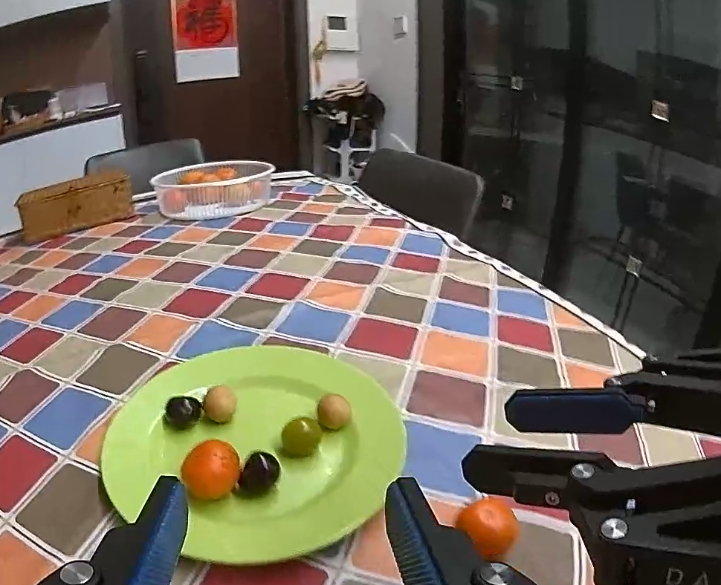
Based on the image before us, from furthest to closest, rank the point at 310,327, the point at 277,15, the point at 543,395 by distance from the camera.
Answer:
the point at 277,15 → the point at 310,327 → the point at 543,395

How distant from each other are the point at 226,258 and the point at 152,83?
1907 millimetres

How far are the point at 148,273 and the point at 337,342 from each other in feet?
1.078

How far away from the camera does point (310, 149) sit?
2.401 m

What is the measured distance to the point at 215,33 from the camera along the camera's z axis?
6.794 ft

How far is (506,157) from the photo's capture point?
5.831 ft

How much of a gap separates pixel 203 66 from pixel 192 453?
7.795ft

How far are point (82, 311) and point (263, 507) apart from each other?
397 mm

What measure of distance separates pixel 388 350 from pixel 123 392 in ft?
0.845

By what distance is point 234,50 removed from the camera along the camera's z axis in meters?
2.160

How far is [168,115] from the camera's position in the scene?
212.0 centimetres

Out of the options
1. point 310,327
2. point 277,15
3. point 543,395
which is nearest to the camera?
point 543,395

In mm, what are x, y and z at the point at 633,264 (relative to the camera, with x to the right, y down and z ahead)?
(885, -126, 1291)

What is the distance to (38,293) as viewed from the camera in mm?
557

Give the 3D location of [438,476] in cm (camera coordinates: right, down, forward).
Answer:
(5.9, 12.7, 30.3)

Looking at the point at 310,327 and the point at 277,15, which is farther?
the point at 277,15

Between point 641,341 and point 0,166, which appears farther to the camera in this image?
point 0,166

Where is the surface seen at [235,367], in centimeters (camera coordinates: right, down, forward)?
(-10.8, 6.5, 38.2)

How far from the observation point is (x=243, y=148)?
2400mm

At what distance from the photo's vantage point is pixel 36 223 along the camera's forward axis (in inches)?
30.30

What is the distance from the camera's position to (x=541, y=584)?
0.728ft

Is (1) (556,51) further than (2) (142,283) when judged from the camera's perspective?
Yes

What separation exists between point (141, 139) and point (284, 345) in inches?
83.24
